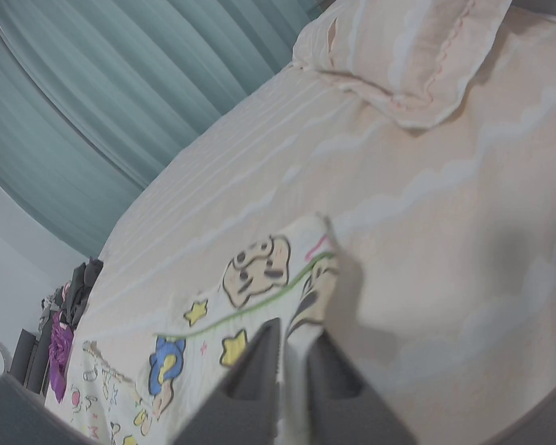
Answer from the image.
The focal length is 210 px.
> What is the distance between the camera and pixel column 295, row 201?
Maybe 15.8 cm.
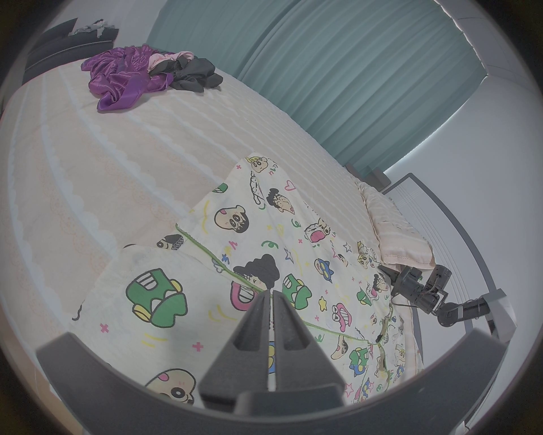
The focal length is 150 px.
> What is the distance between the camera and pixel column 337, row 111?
Maybe 109.8 cm.
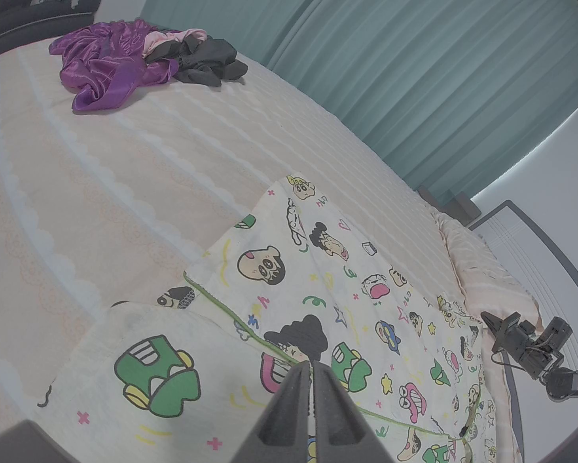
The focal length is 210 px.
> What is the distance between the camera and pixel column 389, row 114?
Maybe 118.9 cm.
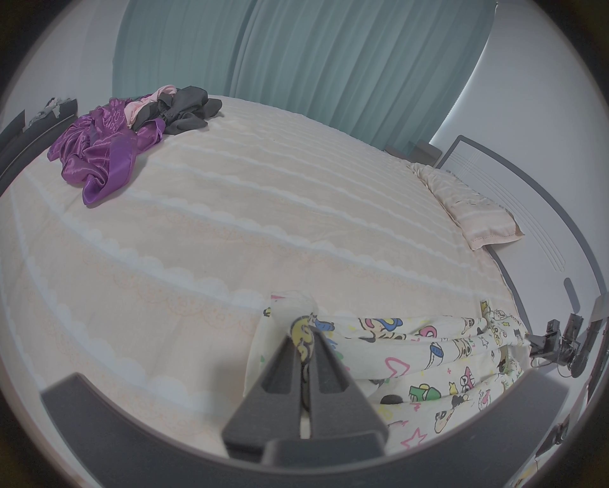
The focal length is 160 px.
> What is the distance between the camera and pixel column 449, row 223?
Maybe 46.5 cm.
